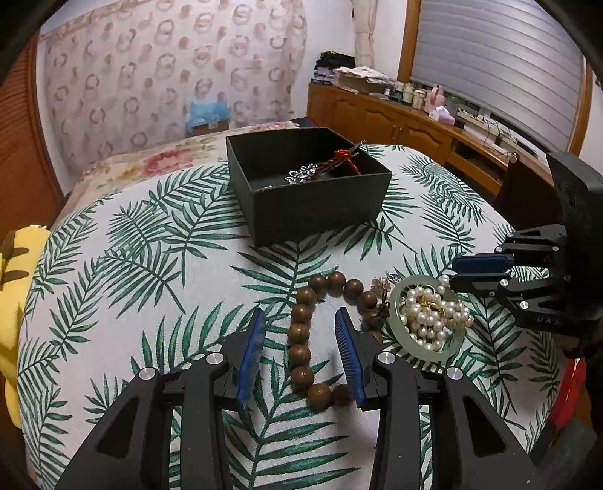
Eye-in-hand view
Question: Estimate depth: the spot at pixel 406,83. Answer in cm. Reply in plain English.
Answer: The camera is separated from the spot at pixel 406,83 by 134.1 cm.

Question: In this photo, does the wooden beads at 302,334 lie less than 5.7 cm from the point the shot was taken from? Return a boolean.
Answer: False

Question: Tell me the distance between the camera and the spot at pixel 212,356. Answer in cm. Reply in plain English.
Answer: The distance from the camera to the spot at pixel 212,356 comes out to 7.7 cm.

Question: Let me know the depth of the box at 309,196. Answer in cm. Reply in plain English.
Answer: The photo places the box at 309,196 at a depth of 17.0 cm.

Question: Let me check the distance from the wooden beads at 302,334 to the box at 309,196. Answer in cm. Reply in plain English.
Answer: The 3D distance between the wooden beads at 302,334 and the box at 309,196 comes to 9.8 cm.

